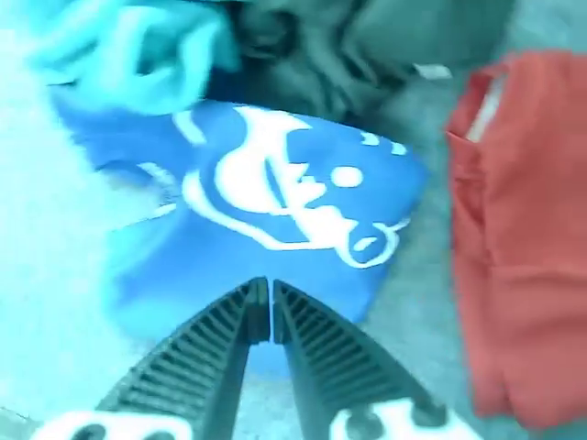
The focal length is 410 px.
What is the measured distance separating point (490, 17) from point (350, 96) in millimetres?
82

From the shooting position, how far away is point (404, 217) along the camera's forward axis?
0.194 meters

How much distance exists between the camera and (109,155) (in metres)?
0.258

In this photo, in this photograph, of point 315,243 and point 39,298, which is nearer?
point 315,243

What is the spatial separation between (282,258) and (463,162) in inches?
4.46

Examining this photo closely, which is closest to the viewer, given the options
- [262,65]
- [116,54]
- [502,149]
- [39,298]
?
[116,54]

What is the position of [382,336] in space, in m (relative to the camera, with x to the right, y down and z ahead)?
(0.057, 0.073, 0.260)

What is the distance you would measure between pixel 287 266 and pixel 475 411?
149mm

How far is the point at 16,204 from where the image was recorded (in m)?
0.298

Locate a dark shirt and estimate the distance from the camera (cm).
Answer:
(386, 38), 21.2 cm

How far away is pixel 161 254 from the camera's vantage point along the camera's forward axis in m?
0.228

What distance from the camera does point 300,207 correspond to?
210 millimetres

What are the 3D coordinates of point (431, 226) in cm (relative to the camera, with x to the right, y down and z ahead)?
(8.6, 0.3, 25.4)

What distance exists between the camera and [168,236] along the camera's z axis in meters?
0.221

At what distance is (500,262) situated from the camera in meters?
0.227

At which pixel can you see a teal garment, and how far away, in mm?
(128, 47), 183 mm

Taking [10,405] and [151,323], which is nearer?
[151,323]

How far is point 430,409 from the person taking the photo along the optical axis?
7.7cm

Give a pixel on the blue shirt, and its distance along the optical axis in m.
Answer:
(275, 196), 0.211 m

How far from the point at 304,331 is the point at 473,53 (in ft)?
0.627
